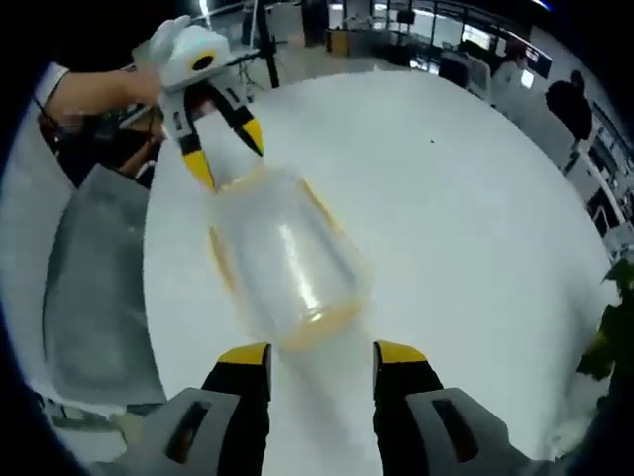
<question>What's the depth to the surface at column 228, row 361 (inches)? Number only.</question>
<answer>3.2</answer>
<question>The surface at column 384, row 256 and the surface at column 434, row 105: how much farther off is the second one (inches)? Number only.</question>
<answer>8.1</answer>
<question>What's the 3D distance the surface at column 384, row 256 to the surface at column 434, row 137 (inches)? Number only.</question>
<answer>12.5</answer>
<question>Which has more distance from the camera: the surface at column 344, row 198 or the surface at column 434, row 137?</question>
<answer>surface at column 434, row 137</answer>
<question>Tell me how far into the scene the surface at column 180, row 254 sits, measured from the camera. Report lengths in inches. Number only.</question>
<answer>10.5</answer>
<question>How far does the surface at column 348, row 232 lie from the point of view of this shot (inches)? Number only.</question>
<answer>10.3</answer>
